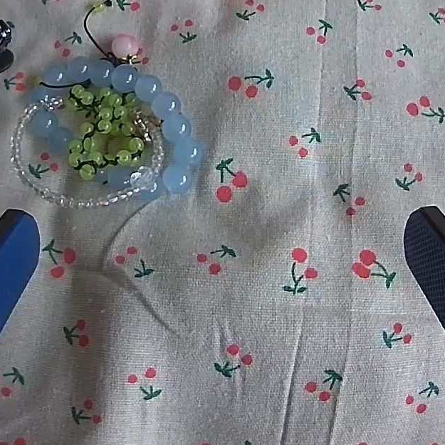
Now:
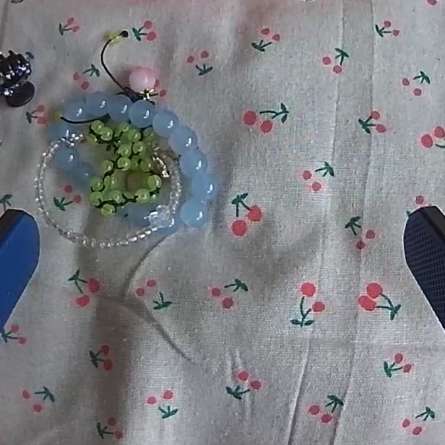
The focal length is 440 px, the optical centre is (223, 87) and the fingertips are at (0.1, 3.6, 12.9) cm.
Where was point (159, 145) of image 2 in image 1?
[141, 110]
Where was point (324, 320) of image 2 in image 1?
[317, 288]
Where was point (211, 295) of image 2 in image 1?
[196, 262]
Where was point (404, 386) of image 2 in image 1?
[405, 359]
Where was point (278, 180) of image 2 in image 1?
[264, 145]
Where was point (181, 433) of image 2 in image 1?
[165, 418]
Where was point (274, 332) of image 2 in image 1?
[265, 300]
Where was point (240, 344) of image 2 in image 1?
[228, 313]
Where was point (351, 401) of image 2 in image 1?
[350, 375]
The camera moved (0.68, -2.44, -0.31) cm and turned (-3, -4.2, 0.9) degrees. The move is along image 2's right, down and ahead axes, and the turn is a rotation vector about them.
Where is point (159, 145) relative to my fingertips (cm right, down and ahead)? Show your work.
In image 1: (141, 110)
Lens distortion: small
Corrected for the turn = (141, 110) rotated by (3, 4.2, -0.9) degrees = (174, 88)
Disparity in y = 88 - 145 = -57 px
Pixels from centre = 88 - 87 = 1 px
Depth = (focal length × move down - pixels from centre × move ahead) / disparity = (440 × (-2.44) - 1 × (-0.31)) / (-57) = (-1073.6 - (-0.31)) / (-57) = -1073.29 / (-57) = 18.8 cm
Right of the camera = (x - centre x) × depth / focal length = (159 - 223) × 18.8 / 440 = -2.7 cm
Down from the camera = (y - centre y) × depth / focal length = (145 - 87) × 18.8 / 440 = 2.5 cm
From the fingertips = (right, down, depth) - fingertips = (-2.7, 2.5, 18.8) - (0.1, 3.6, 12.9) = (-2.8, -1.1, 5.9) cm
Would closing now pinch that exact spot? no
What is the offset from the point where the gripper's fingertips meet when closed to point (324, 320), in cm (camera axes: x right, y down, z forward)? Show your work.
In image 1: (317, 288)
Lens distortion: too large to triangulate
Estimated depth ≈ 14.6 cm
Right of the camera ≈ 3.8 cm
Down from the camera ≈ 8.8 cm
From the fingertips = (right, down, depth) - fingertips = (3.8, 8.8, 14.6) - (0.1, 3.6, 12.9) = (3.7, 5.2, 1.7) cm
Would closing now pinch that exact spot? no
